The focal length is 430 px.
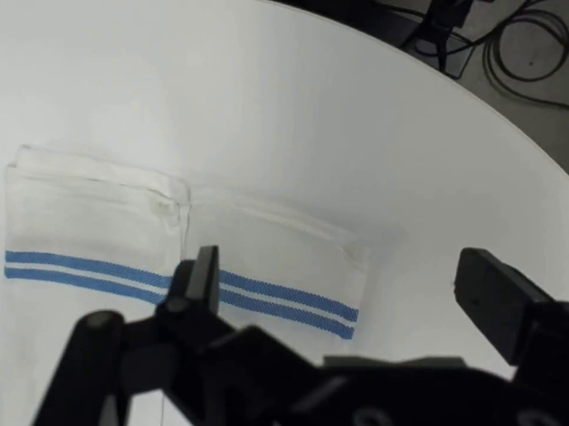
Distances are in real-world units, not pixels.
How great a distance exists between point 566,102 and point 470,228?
934 mm

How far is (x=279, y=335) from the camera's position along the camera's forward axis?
0.34m

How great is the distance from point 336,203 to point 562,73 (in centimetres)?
99.0

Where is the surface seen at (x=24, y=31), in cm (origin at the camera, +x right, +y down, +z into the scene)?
(-18.5, -12.9, 29.7)

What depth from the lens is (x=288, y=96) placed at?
0.991 ft

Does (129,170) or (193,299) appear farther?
(129,170)

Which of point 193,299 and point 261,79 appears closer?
point 193,299

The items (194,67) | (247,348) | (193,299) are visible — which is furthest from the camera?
(194,67)

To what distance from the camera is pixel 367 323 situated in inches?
13.07

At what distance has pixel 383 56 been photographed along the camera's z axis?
0.964 ft

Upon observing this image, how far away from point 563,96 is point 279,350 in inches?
46.70

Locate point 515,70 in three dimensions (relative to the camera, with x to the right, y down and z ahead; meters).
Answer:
(0.531, -0.330, 1.047)

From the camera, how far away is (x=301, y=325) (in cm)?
33.5

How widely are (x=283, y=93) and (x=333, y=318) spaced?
0.17m

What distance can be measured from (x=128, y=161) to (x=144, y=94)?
0.164 ft

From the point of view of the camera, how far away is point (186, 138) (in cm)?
31.0

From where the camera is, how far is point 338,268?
1.066ft

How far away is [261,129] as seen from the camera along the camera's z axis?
1.008 feet

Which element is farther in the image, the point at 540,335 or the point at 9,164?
the point at 9,164

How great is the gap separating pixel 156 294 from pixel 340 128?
18.8 centimetres

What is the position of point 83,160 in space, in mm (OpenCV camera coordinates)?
(-150, -39, 314)

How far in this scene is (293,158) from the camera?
0.31 metres

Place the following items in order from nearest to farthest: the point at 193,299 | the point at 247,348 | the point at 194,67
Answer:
the point at 247,348 < the point at 193,299 < the point at 194,67
